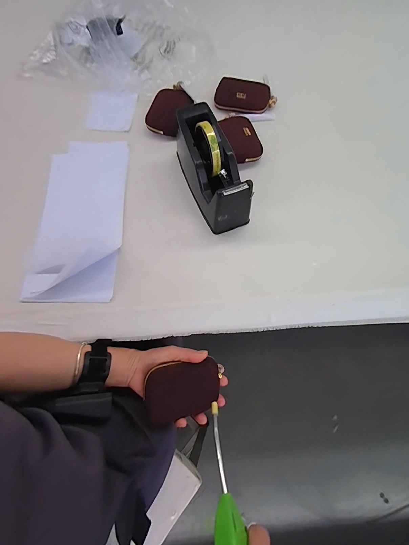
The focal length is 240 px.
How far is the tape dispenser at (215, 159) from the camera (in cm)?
40.7
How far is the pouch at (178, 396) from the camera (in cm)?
37.0
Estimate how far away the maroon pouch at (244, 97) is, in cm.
52.0
